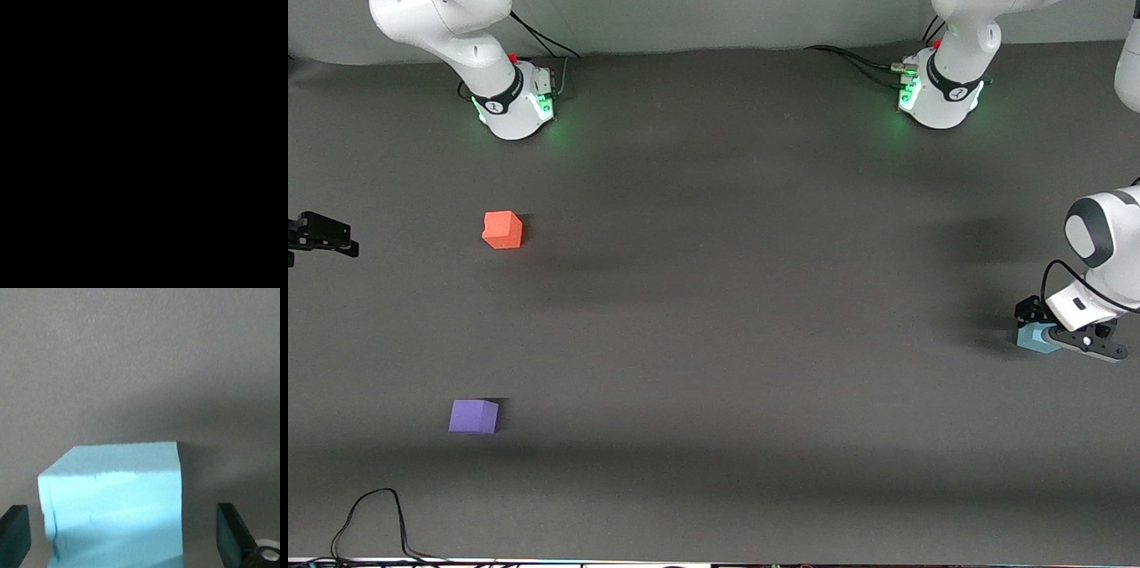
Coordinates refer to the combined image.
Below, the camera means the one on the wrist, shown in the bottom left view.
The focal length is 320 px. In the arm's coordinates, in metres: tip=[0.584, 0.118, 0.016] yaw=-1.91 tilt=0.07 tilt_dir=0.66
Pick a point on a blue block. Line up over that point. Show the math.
Blue block: pixel (115, 521)
Spot straight below the gripper: (123, 524)
Gap right in the image ≈ 0.002 m
Gap up in the image ≈ 0.019 m
Image right, in the arm's axes = (cos(yaw), sin(yaw)) = (cos(-1.91), sin(-1.91)) = (-0.333, -0.943)
Image up, in the arm's axes = (-sin(yaw), cos(yaw)) = (0.943, -0.333)
Move = gap right × image right + gap up × image up = 0.002 × (-0.333, -0.943) + 0.019 × (0.943, -0.333) = (0.017, -0.008) m
Goal = tip + move = (0.584, 0.118) + (0.017, -0.008) = (0.601, 0.110) m
Distance to move = √(0.017² + (-0.008)²) = 0.019 m
Lined up to begin with (within 0.02 m)? 0.019 < 0.02, so yes
